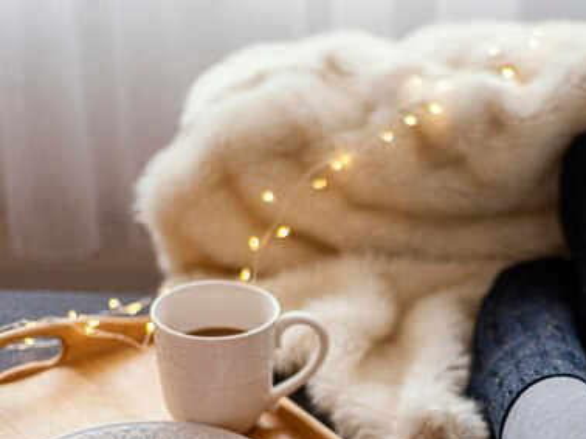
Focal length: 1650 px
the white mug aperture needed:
9.6cm.
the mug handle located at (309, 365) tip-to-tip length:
6.8cm.
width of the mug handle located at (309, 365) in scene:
3.5cm.
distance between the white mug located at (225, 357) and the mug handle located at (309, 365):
9.3cm.
